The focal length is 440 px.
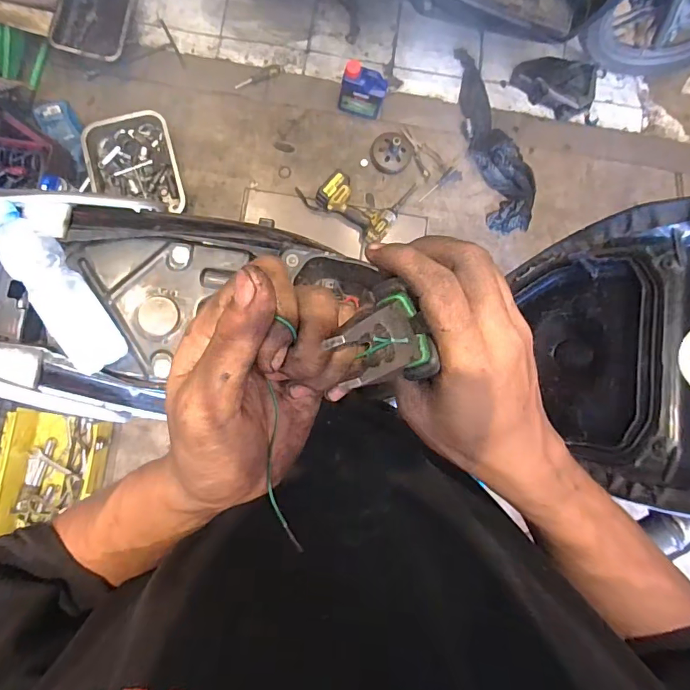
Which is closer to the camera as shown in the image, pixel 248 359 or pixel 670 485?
pixel 248 359

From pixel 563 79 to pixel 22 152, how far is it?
6.278ft

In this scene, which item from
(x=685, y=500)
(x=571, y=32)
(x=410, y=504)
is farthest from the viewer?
(x=571, y=32)

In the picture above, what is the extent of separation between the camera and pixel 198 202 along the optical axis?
1426 mm

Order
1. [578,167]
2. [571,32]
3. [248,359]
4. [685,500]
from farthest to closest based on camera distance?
[578,167] > [571,32] > [685,500] > [248,359]

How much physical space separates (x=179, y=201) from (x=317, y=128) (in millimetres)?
544

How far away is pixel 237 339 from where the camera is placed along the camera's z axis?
173 mm

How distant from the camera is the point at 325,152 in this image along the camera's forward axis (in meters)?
1.481

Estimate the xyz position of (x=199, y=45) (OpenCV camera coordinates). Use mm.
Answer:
(-531, -1090, 1490)

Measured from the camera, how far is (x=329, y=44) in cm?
156.9

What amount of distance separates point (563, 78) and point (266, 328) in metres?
2.011

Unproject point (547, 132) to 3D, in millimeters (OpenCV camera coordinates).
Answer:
(765, -820, 1694)

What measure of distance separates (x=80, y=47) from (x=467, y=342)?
5.771 feet

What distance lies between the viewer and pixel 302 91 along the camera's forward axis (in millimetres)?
1492

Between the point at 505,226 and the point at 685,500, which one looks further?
the point at 505,226

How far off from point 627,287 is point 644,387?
11.7 centimetres

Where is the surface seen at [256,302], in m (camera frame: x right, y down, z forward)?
(-0.035, -0.017, 0.168)

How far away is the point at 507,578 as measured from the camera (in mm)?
268

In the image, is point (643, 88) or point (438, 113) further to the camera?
point (643, 88)

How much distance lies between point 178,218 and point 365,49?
1327 millimetres

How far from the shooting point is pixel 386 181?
152.7cm

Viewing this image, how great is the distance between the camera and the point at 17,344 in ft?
1.919

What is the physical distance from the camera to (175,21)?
1.491m
